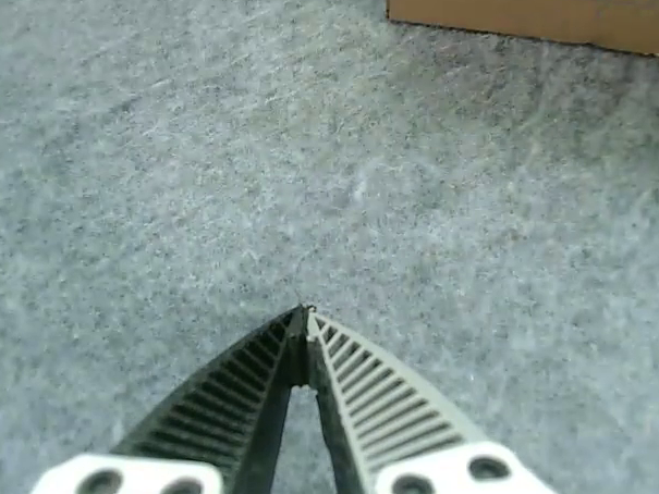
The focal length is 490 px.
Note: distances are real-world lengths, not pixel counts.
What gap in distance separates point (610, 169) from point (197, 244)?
0.416ft

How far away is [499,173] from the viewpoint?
0.488ft

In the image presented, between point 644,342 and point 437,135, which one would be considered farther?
point 437,135

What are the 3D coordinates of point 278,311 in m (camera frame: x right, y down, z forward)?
(-0.015, 0.019, 0.146)

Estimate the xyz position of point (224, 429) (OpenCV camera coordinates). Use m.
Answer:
(-0.018, 0.032, 0.087)

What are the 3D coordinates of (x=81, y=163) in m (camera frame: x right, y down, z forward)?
(-0.084, -0.028, 0.168)

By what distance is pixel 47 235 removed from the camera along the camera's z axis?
0.533ft

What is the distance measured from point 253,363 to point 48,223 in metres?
0.10

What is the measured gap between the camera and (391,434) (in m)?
0.09

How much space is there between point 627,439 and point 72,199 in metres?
0.18

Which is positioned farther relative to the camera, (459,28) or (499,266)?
(459,28)

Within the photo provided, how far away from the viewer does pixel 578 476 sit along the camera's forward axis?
0.13 meters

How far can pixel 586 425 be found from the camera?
129 millimetres

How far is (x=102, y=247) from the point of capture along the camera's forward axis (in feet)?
0.52

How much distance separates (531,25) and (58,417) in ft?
0.61

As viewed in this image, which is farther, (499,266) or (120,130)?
(120,130)

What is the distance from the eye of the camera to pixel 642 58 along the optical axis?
0.500 feet

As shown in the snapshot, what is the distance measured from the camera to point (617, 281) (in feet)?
0.45

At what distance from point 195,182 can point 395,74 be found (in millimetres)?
75

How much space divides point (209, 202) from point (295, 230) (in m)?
0.03

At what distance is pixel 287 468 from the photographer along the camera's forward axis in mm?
136
